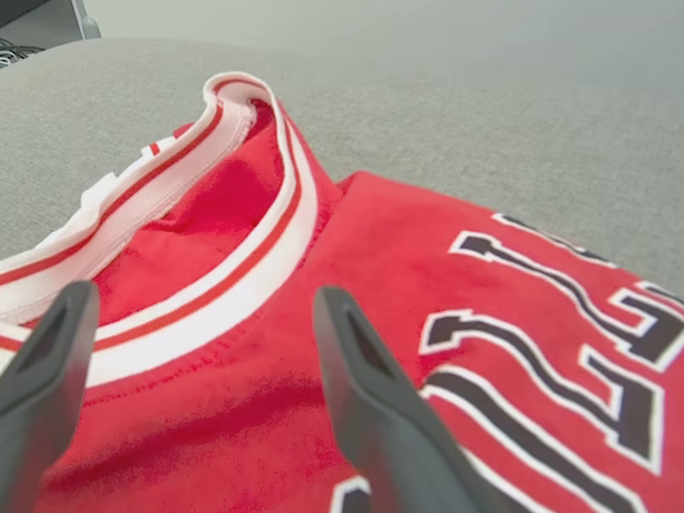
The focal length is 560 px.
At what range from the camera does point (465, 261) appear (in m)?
0.17

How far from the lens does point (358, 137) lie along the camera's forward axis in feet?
1.04

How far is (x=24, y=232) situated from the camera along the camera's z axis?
0.25 meters

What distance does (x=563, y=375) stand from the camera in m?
0.15

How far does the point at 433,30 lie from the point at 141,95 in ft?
1.32

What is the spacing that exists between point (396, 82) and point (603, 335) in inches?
10.38

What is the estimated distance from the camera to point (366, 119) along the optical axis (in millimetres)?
336

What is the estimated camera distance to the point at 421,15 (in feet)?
2.20

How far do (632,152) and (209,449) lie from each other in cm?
25.1

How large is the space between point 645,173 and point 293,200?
0.18 metres

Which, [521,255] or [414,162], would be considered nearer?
[521,255]

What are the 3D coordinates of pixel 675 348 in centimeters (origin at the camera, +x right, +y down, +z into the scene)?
(8.5, 2.4, 16.5)

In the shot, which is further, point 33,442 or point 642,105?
point 642,105

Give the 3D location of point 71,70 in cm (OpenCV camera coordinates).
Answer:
(-23.5, -16.6, 45.1)

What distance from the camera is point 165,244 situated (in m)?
0.20

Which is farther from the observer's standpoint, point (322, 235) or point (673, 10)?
point (673, 10)

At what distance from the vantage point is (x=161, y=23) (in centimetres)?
86.7
